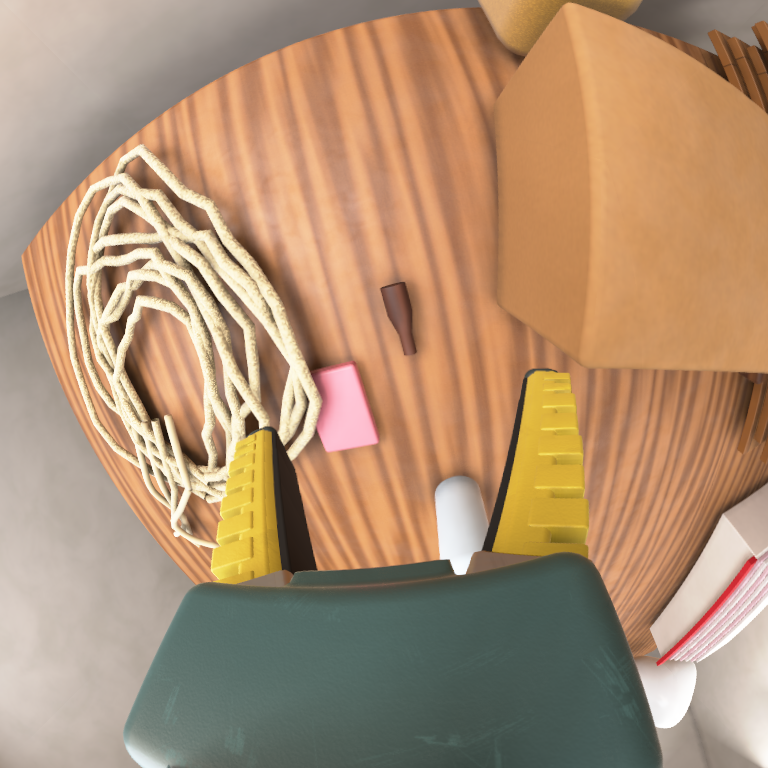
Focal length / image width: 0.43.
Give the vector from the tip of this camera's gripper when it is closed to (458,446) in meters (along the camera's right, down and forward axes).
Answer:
(0.101, 0.071, 0.324)

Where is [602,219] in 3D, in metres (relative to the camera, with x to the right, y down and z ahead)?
(0.124, -0.093, 0.142)

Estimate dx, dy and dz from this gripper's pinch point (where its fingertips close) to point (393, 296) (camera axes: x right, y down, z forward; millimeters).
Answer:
(3, -116, 216)

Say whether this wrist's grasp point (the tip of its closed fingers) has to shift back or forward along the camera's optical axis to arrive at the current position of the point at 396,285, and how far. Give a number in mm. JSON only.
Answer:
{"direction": "forward", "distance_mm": 212}

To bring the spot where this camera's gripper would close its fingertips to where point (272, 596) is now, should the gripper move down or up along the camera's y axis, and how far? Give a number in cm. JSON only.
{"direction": "down", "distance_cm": 1.8}

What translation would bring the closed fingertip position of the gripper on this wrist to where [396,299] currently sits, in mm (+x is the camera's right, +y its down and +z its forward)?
(7, -113, 217)

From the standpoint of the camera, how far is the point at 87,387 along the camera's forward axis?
1.432 feet

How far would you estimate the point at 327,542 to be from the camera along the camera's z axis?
1.864 feet

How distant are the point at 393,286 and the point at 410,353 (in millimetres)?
83

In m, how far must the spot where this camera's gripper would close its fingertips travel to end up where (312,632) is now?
0.103

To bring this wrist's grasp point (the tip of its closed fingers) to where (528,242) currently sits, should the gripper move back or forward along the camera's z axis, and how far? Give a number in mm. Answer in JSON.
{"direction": "forward", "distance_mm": 112}

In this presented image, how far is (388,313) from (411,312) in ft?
0.086

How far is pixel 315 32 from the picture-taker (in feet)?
1.374

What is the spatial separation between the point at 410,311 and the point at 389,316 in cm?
2.5

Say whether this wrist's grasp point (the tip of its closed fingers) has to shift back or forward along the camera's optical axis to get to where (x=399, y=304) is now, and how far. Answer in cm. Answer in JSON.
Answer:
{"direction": "forward", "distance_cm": 22.0}

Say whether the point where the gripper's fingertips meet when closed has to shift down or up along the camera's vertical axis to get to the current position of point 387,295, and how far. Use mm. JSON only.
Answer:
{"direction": "up", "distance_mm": 117}

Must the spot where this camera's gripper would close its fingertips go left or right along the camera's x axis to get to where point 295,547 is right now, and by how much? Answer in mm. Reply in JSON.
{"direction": "left", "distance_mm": 32}

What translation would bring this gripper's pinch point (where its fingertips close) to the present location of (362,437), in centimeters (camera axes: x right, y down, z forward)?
(-3.6, 5.3, 30.3)

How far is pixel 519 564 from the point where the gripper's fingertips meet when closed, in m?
0.097

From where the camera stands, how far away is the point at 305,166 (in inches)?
12.76
